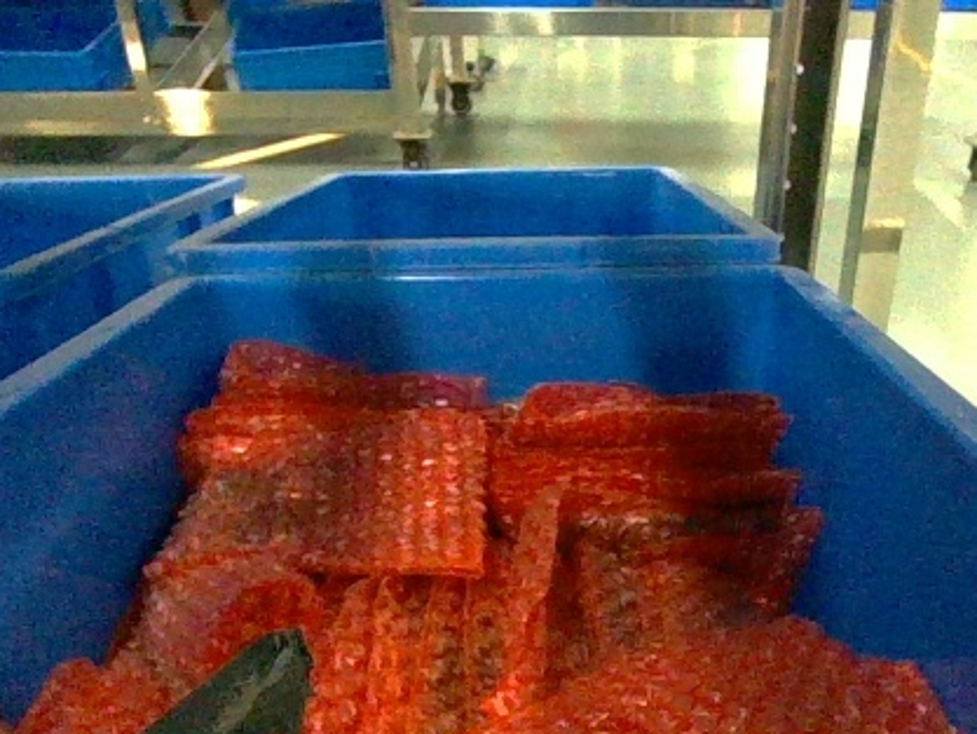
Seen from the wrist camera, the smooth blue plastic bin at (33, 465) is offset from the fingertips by 8.5 inches left.
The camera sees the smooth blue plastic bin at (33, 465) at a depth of 13.4 inches.
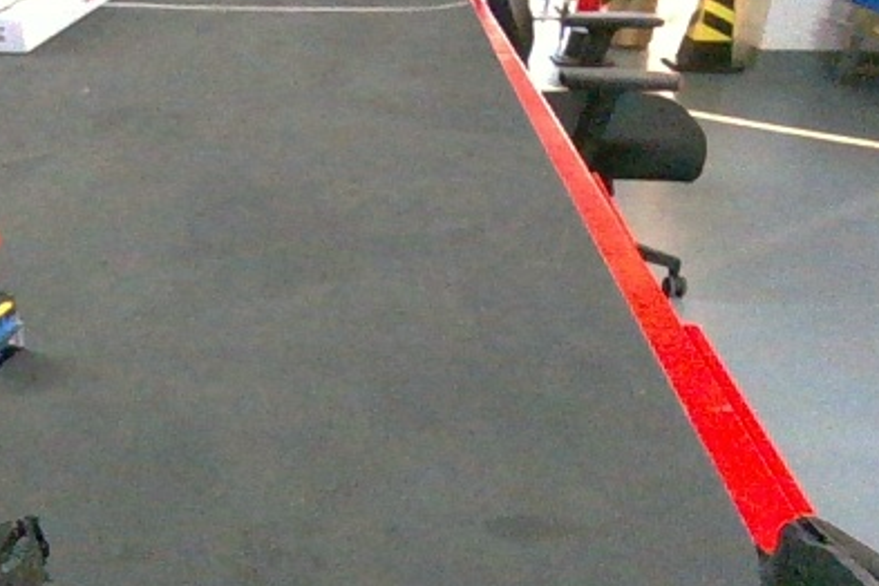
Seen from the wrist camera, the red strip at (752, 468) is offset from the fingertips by 8.3 inches right.
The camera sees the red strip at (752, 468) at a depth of 18.1 inches.
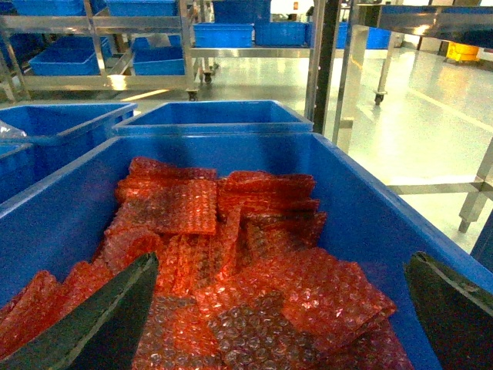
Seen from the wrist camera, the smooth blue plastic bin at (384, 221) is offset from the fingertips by 4.2 inches right.
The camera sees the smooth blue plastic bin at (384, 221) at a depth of 10.8 inches.
